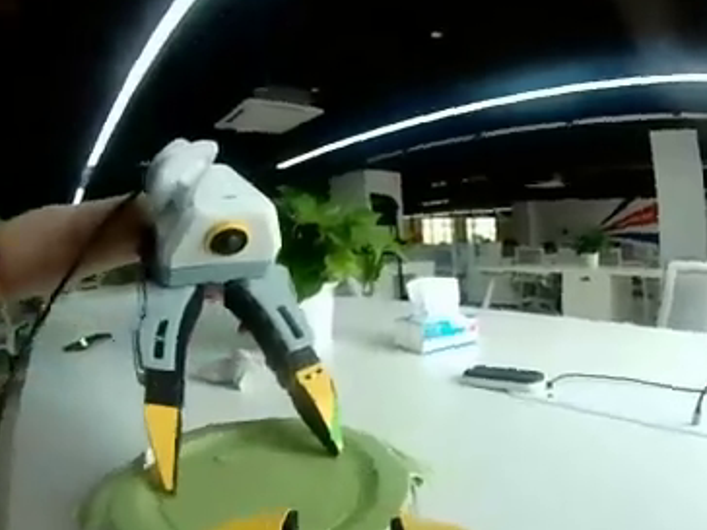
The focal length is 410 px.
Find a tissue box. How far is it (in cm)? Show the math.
Location: (418, 332)
Edge pixels: (396, 335), (476, 332)
Apparent span = sqrt((476 - 396)**2 + (335 - 332)**2) = 80 px
True span ~ 15.8 cm
Distance = focal length * true span / apparent span = 410 * 15.8 / 80 = 81.0 cm
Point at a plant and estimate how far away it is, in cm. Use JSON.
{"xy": [336, 241], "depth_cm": 68.8}
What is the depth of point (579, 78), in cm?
299.9
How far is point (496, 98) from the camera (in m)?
3.494
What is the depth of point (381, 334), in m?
0.933
